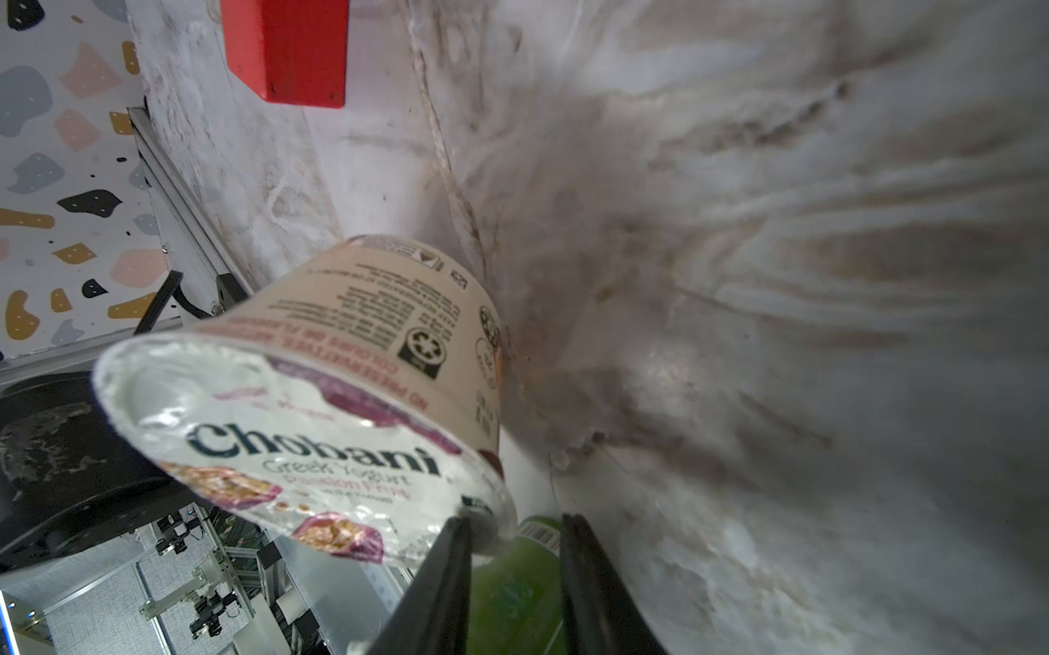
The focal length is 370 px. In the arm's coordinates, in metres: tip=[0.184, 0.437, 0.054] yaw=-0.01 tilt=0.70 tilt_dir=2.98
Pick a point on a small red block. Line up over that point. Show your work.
Small red block: pixel (286, 37)
Spot straight below the gripper: (587, 461)
Offset right in the picture: about -0.104 m
Offset up in the picture: about 0.120 m
Picture right, in the arm's axes = (cos(yaw), sin(yaw)) = (cos(-0.01), sin(-0.01)) = (1.000, -0.010)
Picture up, in the arm's axes = (-sin(yaw), cos(yaw)) = (0.010, 1.000)
Move = offset right * picture right + offset up * picture up = -0.104 * (1.000, -0.010) + 0.120 * (0.010, 1.000) = (-0.103, 0.121) m
New position = tip + move = (0.184, 0.437) + (-0.103, 0.121) = (0.081, 0.558) m
Distance to move = sqrt((-0.103)^2 + 0.121^2) = 0.159 m
Lined up to begin with (within 0.02 m)? 0.159 >= 0.02, so no
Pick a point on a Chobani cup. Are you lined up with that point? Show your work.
Chobani cup: pixel (314, 408)
Spot straight below the gripper: (587, 461)
Offset right in the picture: about -0.021 m
Offset up in the picture: about 0.043 m
Picture right, in the arm's axes = (cos(yaw), sin(yaw)) = (cos(-0.01), sin(-0.01)) = (1.000, -0.010)
Picture up, in the arm's axes = (-sin(yaw), cos(yaw)) = (0.010, 1.000)
Move = offset right * picture right + offset up * picture up = -0.021 * (1.000, -0.010) + 0.043 * (0.010, 1.000) = (-0.021, 0.043) m
New position = tip + move = (0.184, 0.437) + (-0.021, 0.043) = (0.163, 0.480) m
Distance to move = sqrt((-0.021)^2 + 0.043^2) = 0.048 m
Lined up (within 0.02 m)? 0.048 >= 0.02, so no
